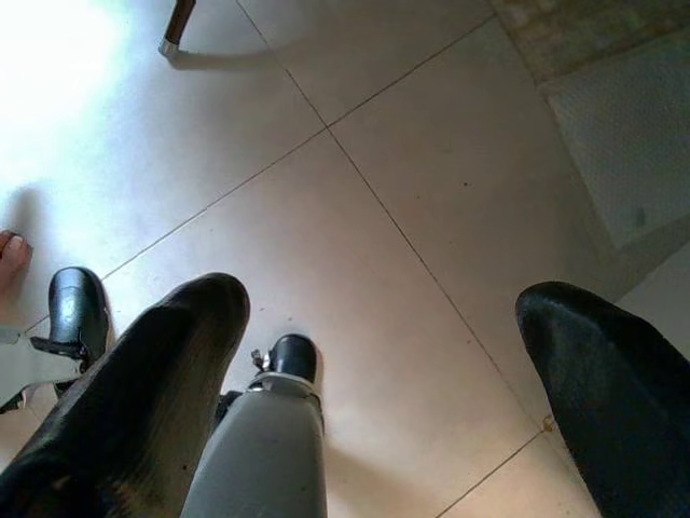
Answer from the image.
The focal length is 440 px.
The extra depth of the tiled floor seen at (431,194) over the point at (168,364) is 591 millimeters.
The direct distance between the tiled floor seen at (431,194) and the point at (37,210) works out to 567 millimeters.
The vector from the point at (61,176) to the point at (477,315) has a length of 636 millimeters.
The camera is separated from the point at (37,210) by 611 millimeters.
